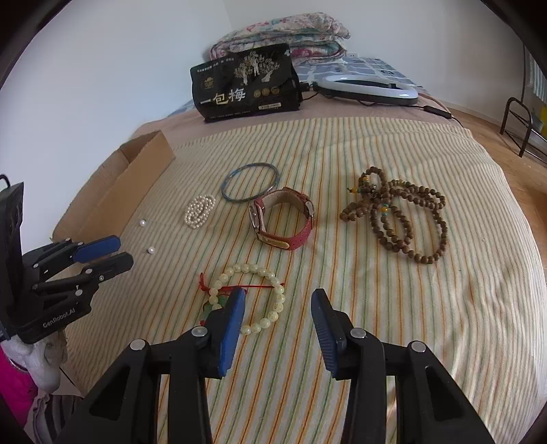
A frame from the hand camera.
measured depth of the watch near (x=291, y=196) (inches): 8
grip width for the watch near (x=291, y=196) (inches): 2
